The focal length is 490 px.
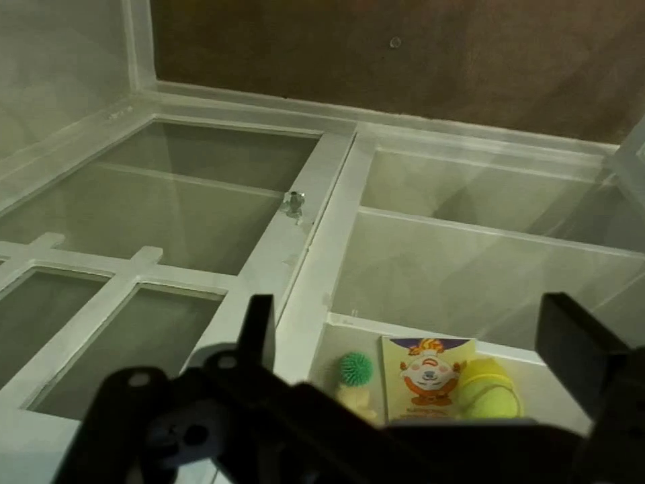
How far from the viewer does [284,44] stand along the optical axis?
1069mm

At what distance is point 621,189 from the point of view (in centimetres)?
91.5

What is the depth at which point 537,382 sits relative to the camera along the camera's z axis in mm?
550

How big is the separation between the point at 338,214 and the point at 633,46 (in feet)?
2.266

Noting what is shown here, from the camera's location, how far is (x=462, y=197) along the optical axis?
1.046 meters

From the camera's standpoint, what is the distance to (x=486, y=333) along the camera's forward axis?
0.877 metres

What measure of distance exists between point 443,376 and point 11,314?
18.39 inches

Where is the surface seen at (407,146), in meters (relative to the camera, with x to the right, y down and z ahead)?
(0.176, -0.199, 1.025)

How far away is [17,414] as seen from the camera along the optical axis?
0.378m

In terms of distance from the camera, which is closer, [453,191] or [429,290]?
[429,290]

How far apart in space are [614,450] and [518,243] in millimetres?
747

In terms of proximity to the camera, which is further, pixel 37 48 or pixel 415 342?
pixel 37 48

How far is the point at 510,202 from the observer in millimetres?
1034

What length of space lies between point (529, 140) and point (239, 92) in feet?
2.142

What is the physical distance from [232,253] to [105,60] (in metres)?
0.617

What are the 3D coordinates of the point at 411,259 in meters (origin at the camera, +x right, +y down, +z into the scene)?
(0.150, 0.030, 0.830)

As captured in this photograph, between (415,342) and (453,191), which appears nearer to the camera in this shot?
(415,342)

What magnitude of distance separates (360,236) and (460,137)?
38.4 cm

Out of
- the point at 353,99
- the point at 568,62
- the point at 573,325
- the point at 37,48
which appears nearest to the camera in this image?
the point at 573,325

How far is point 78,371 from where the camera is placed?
1.438 feet

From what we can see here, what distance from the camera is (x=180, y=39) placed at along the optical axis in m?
1.111

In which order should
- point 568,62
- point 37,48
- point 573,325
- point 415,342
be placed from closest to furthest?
point 573,325
point 415,342
point 37,48
point 568,62

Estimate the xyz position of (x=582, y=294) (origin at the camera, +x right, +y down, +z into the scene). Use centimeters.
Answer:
(42.1, 8.5, 80.2)
